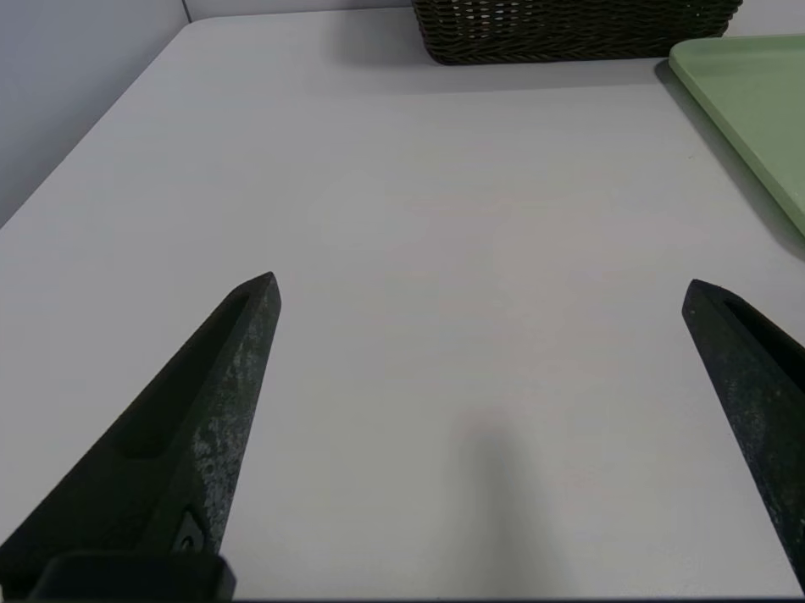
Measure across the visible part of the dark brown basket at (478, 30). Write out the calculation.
True span: about 23.3 cm
Edge pixels: (421, 32), (723, 32)
Span in the image = 723 - 421 = 302 px
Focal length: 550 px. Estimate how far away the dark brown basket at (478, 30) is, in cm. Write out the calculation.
Distance from the camera = focal length * true span / span in the image = 550 * 23.3 / 302 = 42.4 cm
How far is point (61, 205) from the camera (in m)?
0.319
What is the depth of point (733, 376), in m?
0.104
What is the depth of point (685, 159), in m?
0.321
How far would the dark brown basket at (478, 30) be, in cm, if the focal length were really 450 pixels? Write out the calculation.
Distance from the camera = focal length * true span / span in the image = 450 * 23.3 / 302 = 34.7 cm
